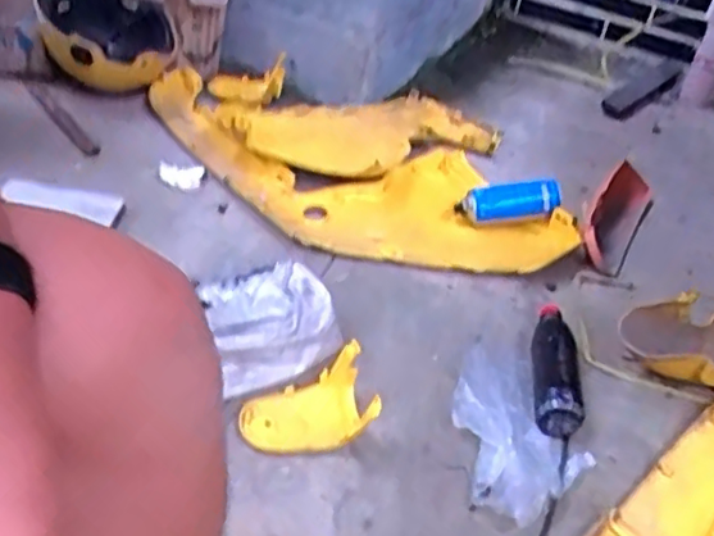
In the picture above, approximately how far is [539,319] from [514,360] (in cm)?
8.6

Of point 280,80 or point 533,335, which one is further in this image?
point 280,80

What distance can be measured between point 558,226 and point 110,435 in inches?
43.23

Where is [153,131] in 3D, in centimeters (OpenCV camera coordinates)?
(-37.9, -25.4, 142.9)

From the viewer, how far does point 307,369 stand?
1.021m

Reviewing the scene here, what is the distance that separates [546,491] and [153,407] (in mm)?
692

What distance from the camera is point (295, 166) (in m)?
1.392

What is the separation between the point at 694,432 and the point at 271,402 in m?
0.594

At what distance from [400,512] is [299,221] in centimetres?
55.5

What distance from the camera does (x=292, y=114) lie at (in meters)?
1.527

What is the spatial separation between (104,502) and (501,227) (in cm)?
111.9

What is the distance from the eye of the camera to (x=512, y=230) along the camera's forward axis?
4.458ft

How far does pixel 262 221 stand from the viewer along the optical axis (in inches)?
50.37

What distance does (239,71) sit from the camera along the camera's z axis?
1702 millimetres

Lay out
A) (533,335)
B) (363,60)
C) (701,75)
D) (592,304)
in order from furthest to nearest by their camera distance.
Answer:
(701,75), (363,60), (592,304), (533,335)

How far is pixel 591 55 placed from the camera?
6.182 feet

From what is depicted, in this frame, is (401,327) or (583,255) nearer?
(401,327)

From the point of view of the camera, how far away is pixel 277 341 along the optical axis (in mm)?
1031

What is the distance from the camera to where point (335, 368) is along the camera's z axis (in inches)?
38.94

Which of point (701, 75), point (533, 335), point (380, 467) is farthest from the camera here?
point (701, 75)

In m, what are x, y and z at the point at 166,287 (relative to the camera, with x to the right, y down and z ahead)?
(-0.090, 0.009, 0.363)

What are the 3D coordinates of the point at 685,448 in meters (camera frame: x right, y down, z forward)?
(0.454, 0.249, 1.075)

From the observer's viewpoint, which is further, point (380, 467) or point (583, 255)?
point (583, 255)
